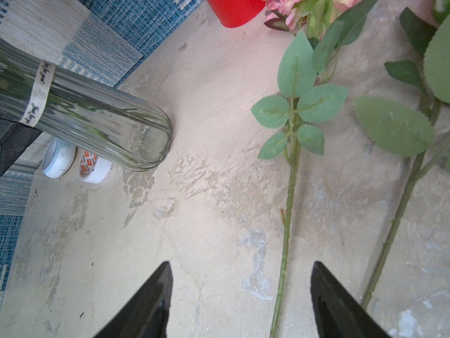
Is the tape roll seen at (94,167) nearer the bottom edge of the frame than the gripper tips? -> No
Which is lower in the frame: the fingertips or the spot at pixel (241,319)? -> The spot at pixel (241,319)
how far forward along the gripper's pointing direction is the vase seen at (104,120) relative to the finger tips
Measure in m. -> 0.181m
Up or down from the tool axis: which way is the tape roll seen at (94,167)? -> Down
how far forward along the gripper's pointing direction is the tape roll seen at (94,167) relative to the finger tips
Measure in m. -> 0.273m
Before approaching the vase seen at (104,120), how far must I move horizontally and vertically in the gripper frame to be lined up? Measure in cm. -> Left 18.9cm, up 2.9cm
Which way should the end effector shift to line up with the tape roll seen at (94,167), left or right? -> Left
